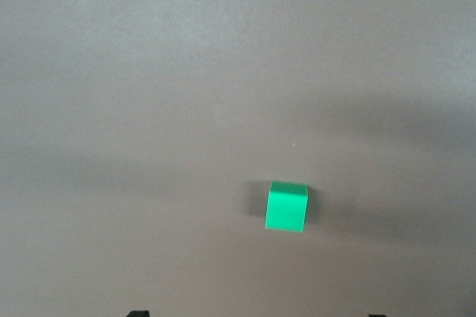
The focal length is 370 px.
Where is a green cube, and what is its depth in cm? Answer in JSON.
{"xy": [286, 207], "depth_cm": 32.2}
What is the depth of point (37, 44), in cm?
32.1
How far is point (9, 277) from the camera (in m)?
0.400
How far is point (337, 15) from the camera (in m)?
0.304
